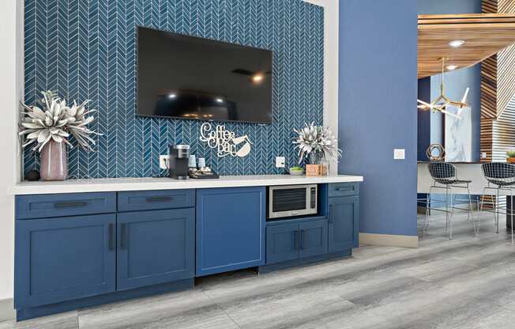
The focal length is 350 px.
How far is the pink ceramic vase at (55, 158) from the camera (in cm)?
258.8
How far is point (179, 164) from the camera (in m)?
3.002
